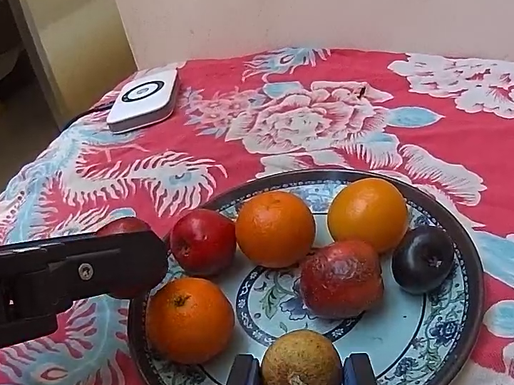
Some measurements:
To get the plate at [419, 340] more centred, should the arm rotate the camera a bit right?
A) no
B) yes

B

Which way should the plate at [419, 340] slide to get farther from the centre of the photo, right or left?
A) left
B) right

B

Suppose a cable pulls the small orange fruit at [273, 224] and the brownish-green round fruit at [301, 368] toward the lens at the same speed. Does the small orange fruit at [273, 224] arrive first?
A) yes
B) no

B

